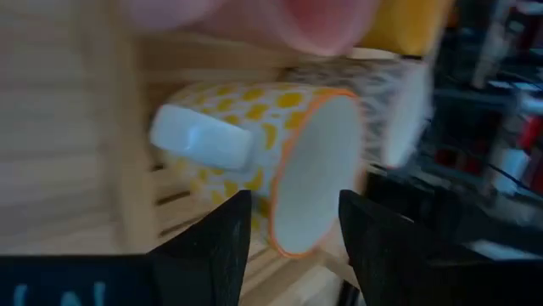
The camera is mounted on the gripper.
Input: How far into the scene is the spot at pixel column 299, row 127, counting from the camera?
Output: The depth is 10.4 centimeters.
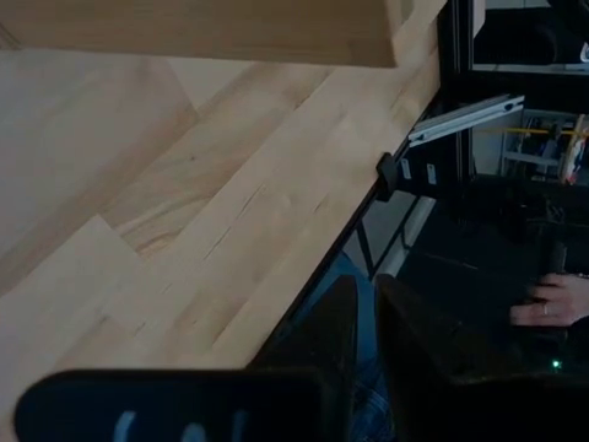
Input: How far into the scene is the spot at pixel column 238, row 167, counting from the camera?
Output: The depth is 28.0 centimeters.
